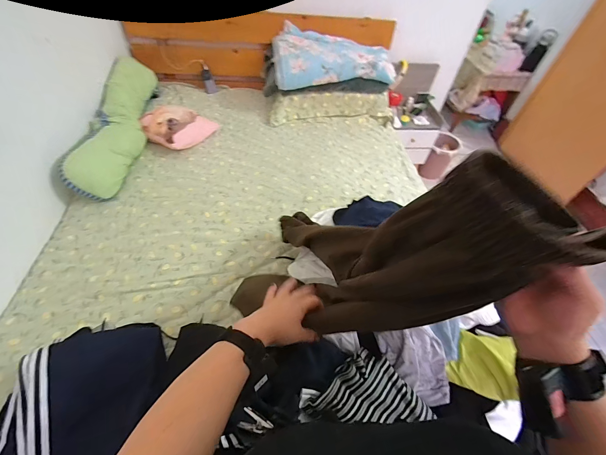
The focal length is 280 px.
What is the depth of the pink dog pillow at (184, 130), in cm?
128.2
